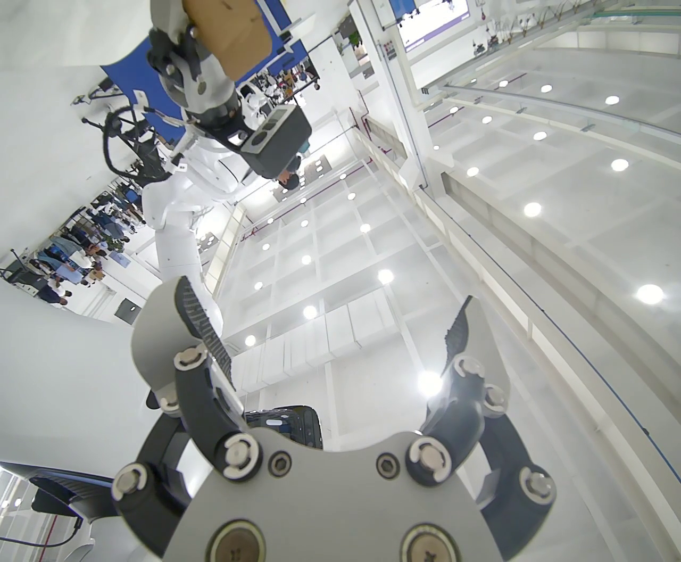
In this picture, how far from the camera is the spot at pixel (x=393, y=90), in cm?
Measured from the camera, the spot at pixel (x=393, y=90) is 578.4 centimetres away.
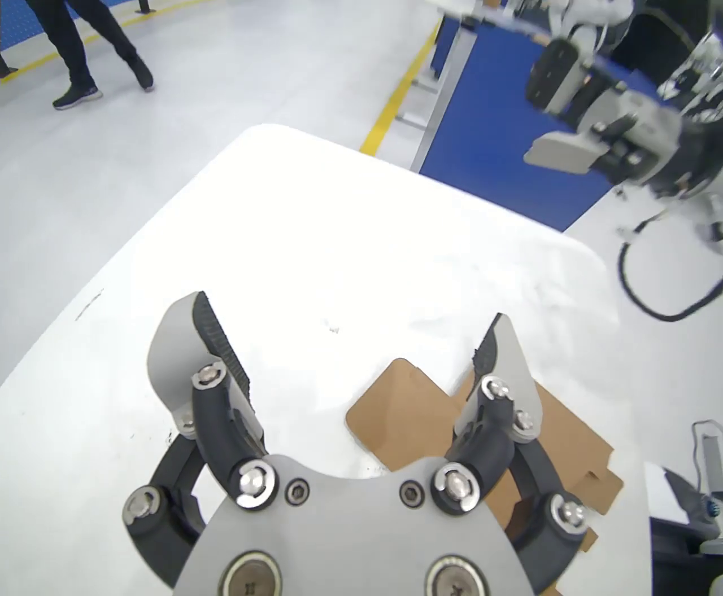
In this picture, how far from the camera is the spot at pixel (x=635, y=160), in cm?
Measured from the camera, the spot at pixel (x=635, y=160) is 17.9 centimetres away.
